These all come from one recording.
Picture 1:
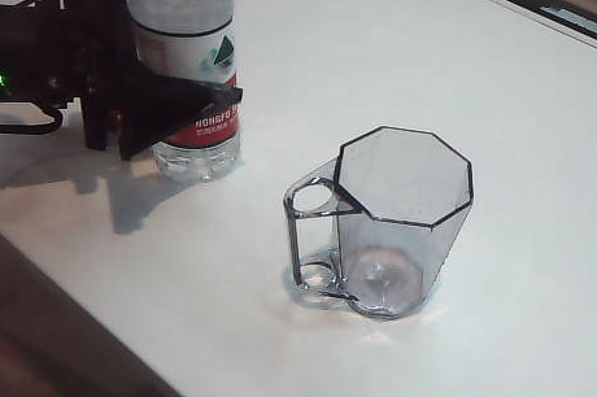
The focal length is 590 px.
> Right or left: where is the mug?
right
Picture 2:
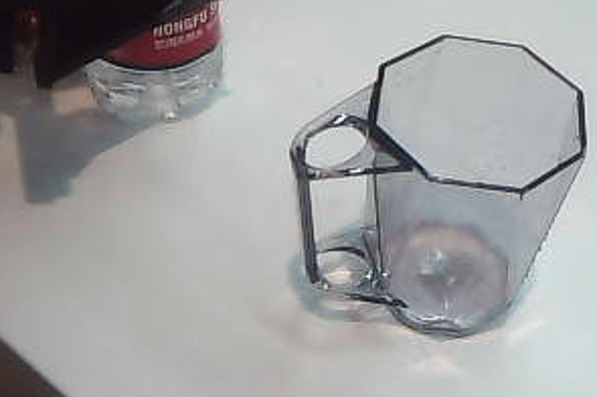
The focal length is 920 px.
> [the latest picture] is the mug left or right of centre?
right
